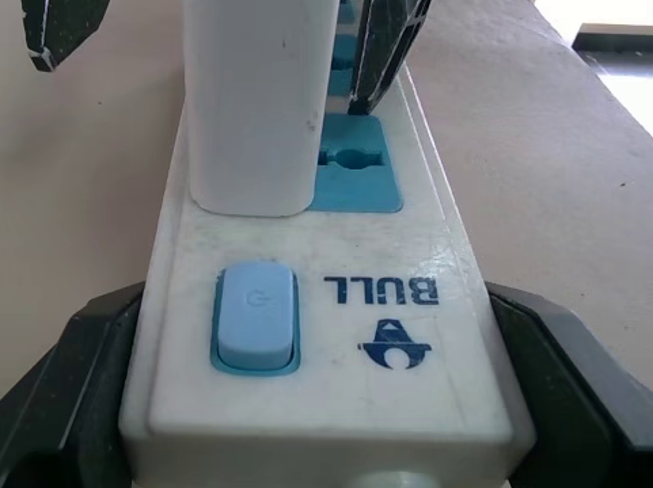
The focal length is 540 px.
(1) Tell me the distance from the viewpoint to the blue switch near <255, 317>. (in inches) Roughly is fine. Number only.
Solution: 3
